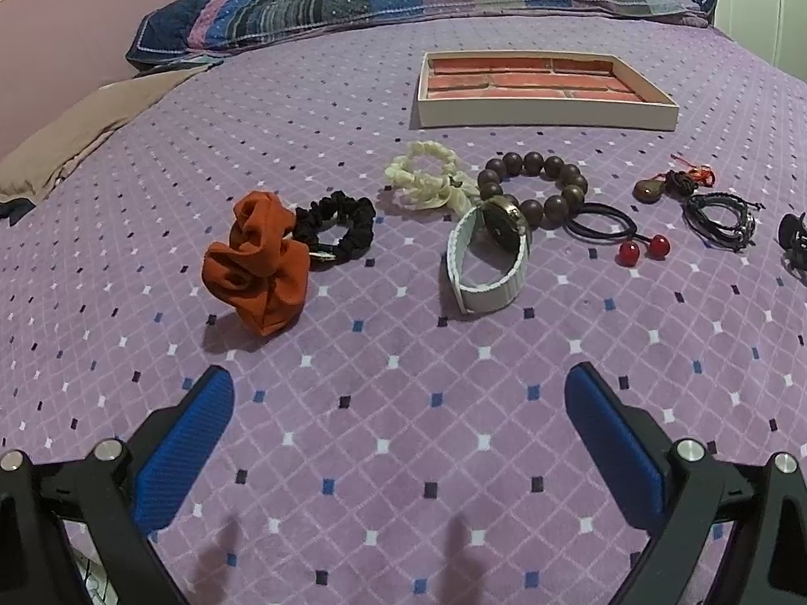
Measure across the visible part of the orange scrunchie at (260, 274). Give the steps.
Real size: about 6.3 cm
Opposite edges: (230, 232), (305, 299)
Size in pixels = sqrt((305 - 230)^2 + (299 - 232)^2) = 101 px
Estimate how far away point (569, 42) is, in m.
0.754
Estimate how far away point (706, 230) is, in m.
0.254
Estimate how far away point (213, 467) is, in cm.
18.5
